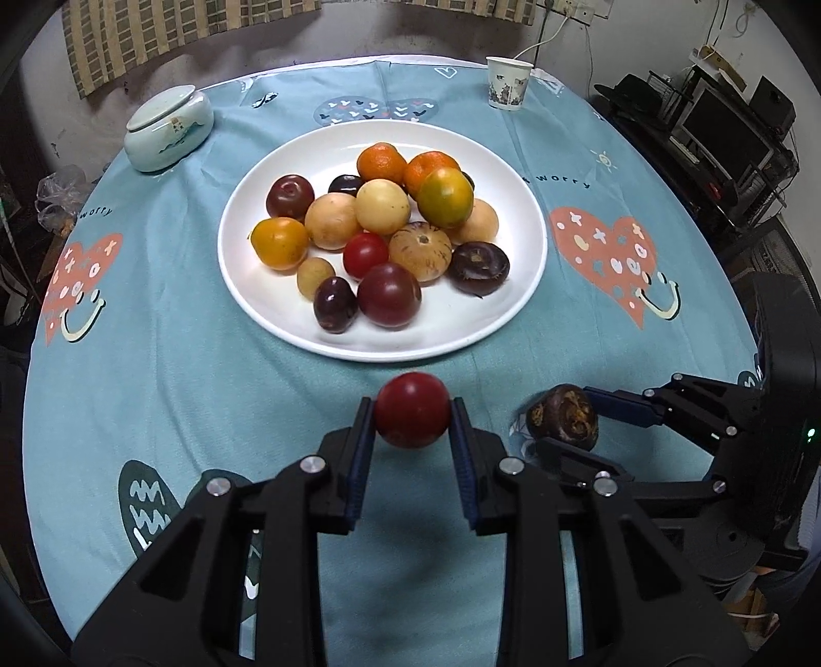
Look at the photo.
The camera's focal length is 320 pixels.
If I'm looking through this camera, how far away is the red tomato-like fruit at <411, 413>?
10.9 centimeters.
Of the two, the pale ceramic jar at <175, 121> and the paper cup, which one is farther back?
The paper cup.
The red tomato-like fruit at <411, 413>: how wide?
2.8 centimeters.
